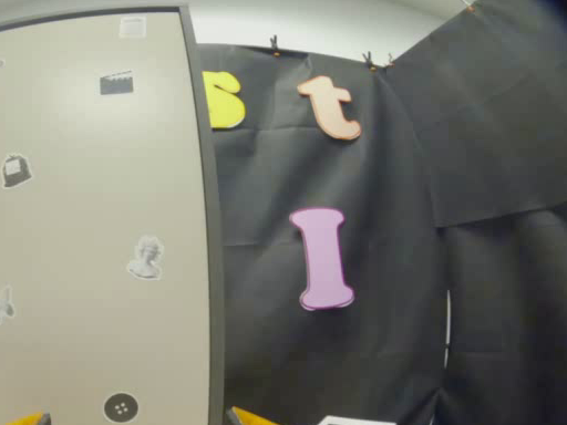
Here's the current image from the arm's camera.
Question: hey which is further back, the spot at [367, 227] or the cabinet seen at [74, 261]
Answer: spot at [367, 227]

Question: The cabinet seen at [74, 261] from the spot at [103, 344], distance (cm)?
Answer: 11.5

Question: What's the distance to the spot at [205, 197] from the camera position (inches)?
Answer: 16.0

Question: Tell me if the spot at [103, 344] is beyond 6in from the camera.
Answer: yes

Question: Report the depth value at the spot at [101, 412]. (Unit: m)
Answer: 0.306

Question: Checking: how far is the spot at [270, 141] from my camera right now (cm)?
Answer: 118.1

